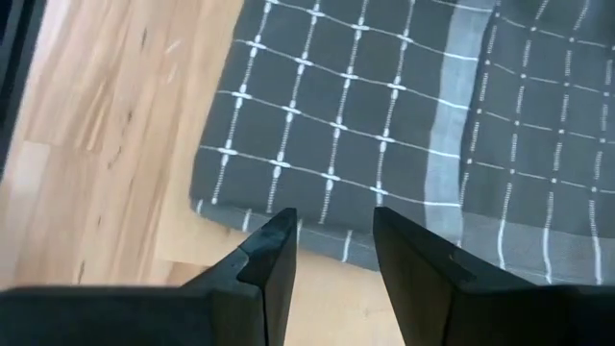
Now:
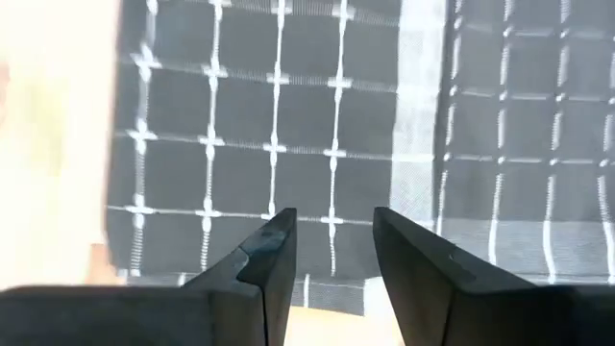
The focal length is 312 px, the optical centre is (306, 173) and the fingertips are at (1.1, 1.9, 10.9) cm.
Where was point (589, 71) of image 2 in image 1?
[585, 115]
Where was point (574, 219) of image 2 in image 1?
[568, 231]
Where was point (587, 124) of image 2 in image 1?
[582, 156]
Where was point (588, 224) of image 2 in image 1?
[579, 237]
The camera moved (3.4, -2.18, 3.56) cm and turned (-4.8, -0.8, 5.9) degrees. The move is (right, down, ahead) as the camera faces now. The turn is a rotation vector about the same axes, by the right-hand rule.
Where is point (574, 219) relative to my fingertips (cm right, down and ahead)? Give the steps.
In image 1: (568, 231)
Lens distortion: small
Corrected for the turn = (568, 231) rotated by (4.8, 0.8, -5.9) degrees = (577, 177)
Parallax in y = 177 − 219 = -42 px
Pixels from centre = 177 − 173 = 4 px
Depth = (focal length × move down − pixels from centre × move ahead) ÷ parallax = (312 × (-2.18) − 4 × 3.56) ÷ (-42) = (-680.16 − 14.24) ÷ (-42) = -694.4 ÷ (-42) = 16.5 cm
Right of the camera = (x − centre x) × depth ÷ focal length = (574 − 306) × 16.5 ÷ 312 = 14.2 cm
Down from the camera = (y − centre y) × depth ÷ focal length = (219 − 173) × 16.5 ÷ 312 = 2.4 cm
From the fingertips = (right, down, depth) − fingertips = (14.2, 2.4, 16.5) − (1.1, 1.9, 10.9) = (13.1, 0.5, 5.6) cm
Between the fingers? no
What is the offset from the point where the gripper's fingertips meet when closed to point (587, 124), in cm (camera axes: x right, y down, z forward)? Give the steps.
In image 1: (582, 156)
Lens distortion: small
Corrected for the turn = (582, 156) rotated by (4.8, 0.8, -5.9) degrees = (589, 100)
Parallax in y = 100 − 124 = -24 px
Pixels from centre = 100 − 173 = -73 px
Depth = (focal length × move down − pixels from centre × move ahead) ÷ parallax = (312 × (-2.18) − (-73) × 3.56) ÷ (-24) = (-680.16 − (-259.88)) ÷ (-24) = -420.28 ÷ (-24) = 17.5 cm
Right of the camera ≈ 16.0 cm
Down from the camera ≈ -2.8 cm
From the fingertips = (right, down, depth) − fingertips = (16.0, -2.8, 17.5) − (1.1, 1.9, 10.9) = (14.9, -4.7, 6.6) cm
Between the fingers? no
